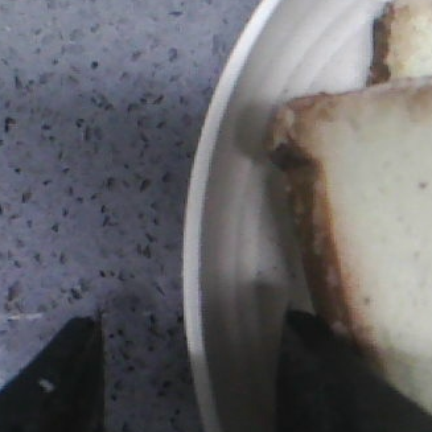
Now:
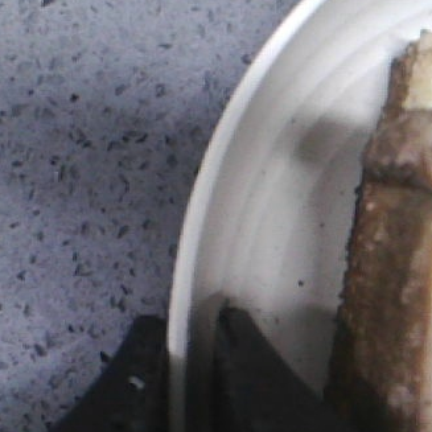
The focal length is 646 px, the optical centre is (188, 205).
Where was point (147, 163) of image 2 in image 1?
[164, 122]
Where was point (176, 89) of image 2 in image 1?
[187, 52]
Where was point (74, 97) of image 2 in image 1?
[94, 64]
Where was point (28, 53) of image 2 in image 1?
[51, 27]
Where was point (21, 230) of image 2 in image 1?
[53, 186]
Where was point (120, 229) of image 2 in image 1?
[142, 182]
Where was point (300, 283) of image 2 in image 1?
hidden
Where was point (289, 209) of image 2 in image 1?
hidden
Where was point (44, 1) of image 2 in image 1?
out of view
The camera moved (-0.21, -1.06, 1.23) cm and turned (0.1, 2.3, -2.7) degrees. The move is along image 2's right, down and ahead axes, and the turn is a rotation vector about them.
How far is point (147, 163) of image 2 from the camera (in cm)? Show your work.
Match in image 1: (164, 122)
Lens distortion: small
Corrected for the turn = (164, 122) rotated by (-0.1, -2.3, 2.7) degrees = (142, 121)
Disparity in y = 121 − 163 = -42 px
Pixels from centre = 121 − 205 = -84 px
Depth = (focal length × move down − pixels from centre × move ahead) ÷ disparity = (646 × (-1.06) − (-84) × 1.23) ÷ (-42) = (-684.76 − (-103.32)) ÷ (-42) = -581.44 ÷ (-42) = 13.8 cm
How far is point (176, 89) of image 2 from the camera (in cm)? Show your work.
Match in image 1: (187, 52)
Lens distortion: small
Corrected for the turn = (187, 52) rotated by (-0.1, -2.3, 2.7) degrees = (168, 53)
Disparity in y = 53 − 89 = -36 px
Pixels from centre = 53 − 205 = -152 px
Depth = (focal length × move down − pixels from centre × move ahead) ÷ disparity = (646 × (-1.06) − (-152) × 1.23) ÷ (-36) = (-684.76 − (-186.96)) ÷ (-36) = -497.8 ÷ (-36) = 13.8 cm
